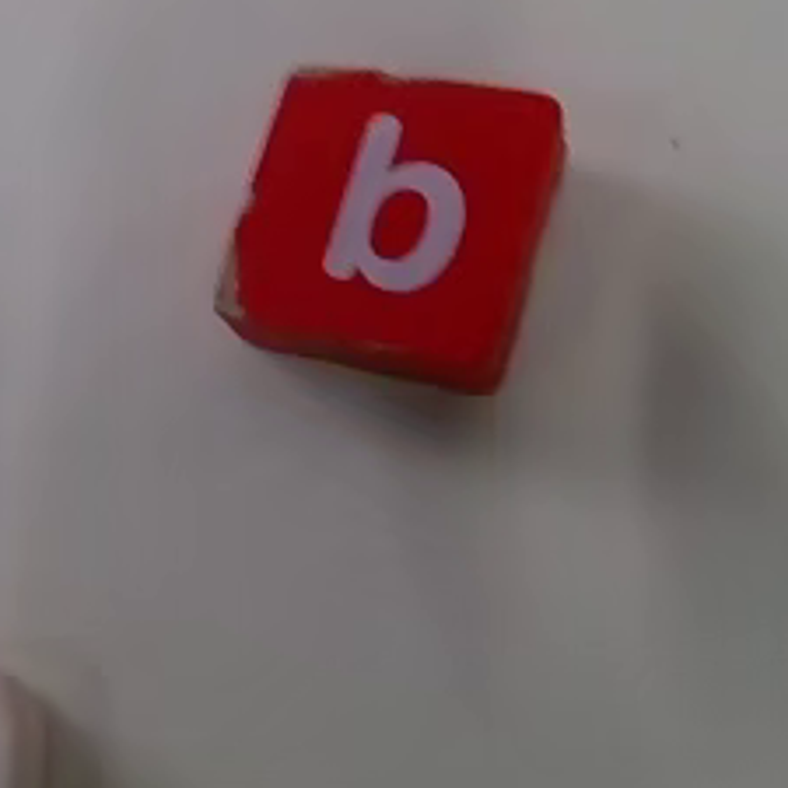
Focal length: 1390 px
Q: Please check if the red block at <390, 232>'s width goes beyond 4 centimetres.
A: No
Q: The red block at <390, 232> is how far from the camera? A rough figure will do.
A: About 13 centimetres.
